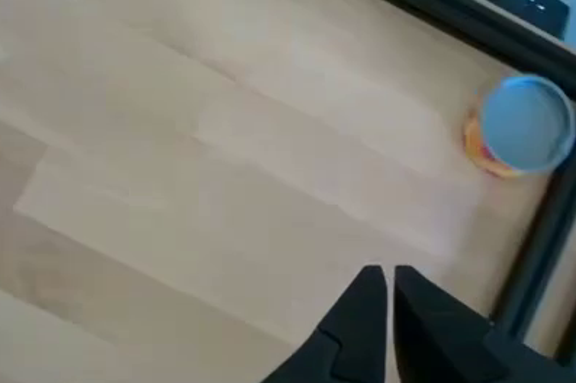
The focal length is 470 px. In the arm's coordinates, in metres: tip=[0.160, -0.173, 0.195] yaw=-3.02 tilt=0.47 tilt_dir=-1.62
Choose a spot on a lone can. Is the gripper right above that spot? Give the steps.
Lone can: at (523, 126)
Spot straight below the gripper: (328, 268)
Gap right in the picture ~ 0.124 m
Gap up in the picture ~ 0.093 m
Picture right, in the arm's axes = (cos(yaw), sin(yaw)) = (cos(-3.02), sin(-3.02)) = (-0.993, -0.121)
Picture up, in the arm's axes = (-sin(yaw), cos(yaw)) = (0.121, -0.993)
Move = gap right * picture right + gap up * picture up = 0.124 * (-0.993, -0.121) + 0.093 * (0.121, -0.993) = (-0.112, -0.107) m
Goal = tip + move = (0.160, -0.173) + (-0.112, -0.107) = (0.048, -0.280) m
Distance to move = sqrt((-0.112)**2 + (-0.107)**2) = 0.155 m
Lined up (within 0.02 m)? 0.155 >= 0.02, so no
